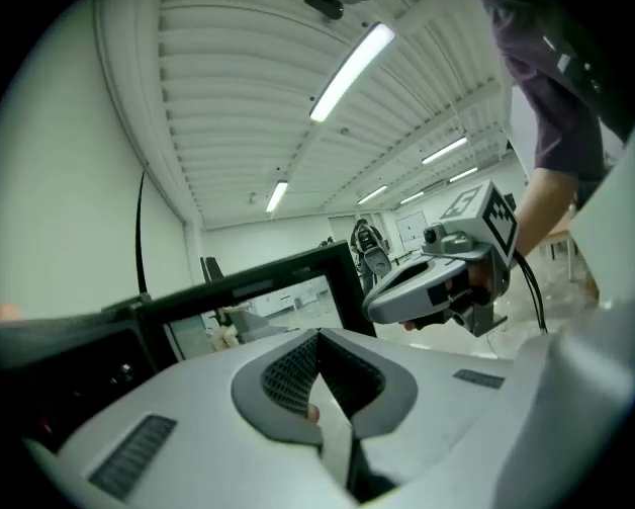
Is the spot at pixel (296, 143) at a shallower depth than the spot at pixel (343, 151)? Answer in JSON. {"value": true}
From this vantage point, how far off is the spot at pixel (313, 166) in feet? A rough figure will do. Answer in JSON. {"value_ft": 10}
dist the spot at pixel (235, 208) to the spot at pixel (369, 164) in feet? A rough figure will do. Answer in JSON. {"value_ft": 12}
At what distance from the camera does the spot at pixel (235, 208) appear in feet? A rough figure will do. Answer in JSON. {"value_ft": 12}
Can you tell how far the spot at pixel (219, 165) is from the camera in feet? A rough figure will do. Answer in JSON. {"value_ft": 7}
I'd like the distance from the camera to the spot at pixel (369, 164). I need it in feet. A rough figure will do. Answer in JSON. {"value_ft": 11}
